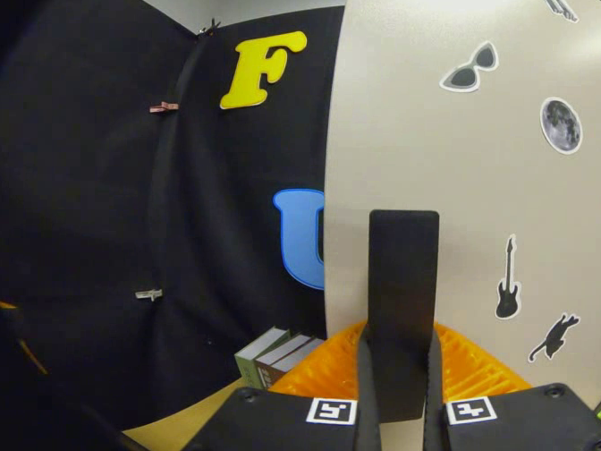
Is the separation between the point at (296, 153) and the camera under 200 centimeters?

yes

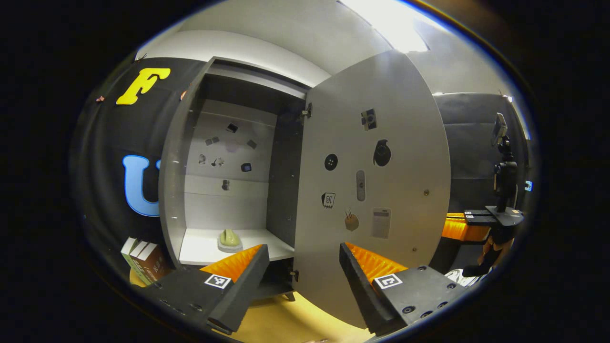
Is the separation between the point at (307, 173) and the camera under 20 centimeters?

no

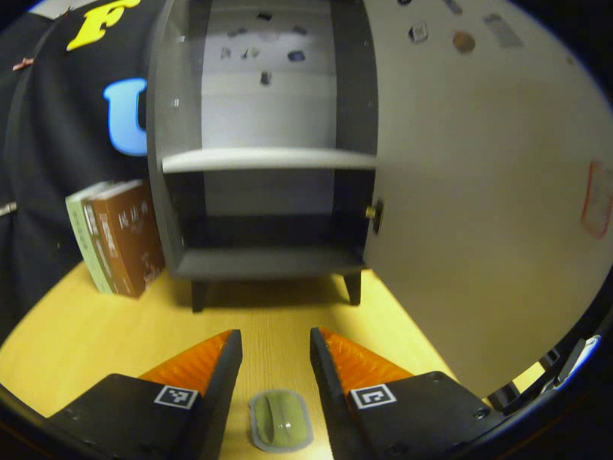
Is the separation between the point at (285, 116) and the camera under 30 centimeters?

no

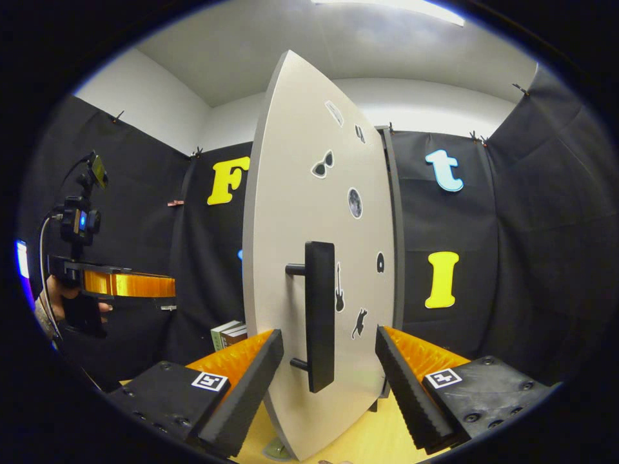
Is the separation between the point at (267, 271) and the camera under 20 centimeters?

yes

